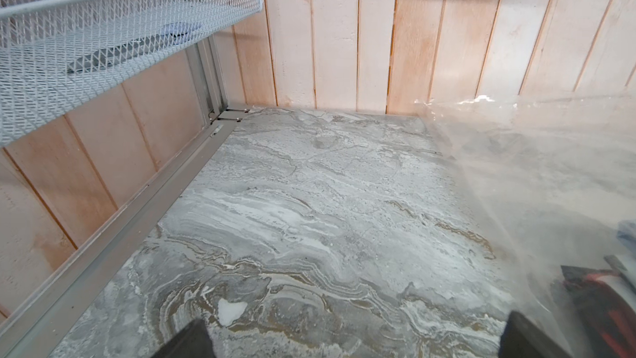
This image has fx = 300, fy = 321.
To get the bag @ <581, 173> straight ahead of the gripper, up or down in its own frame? Down
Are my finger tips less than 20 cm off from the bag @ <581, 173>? No
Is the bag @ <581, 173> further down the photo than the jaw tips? No
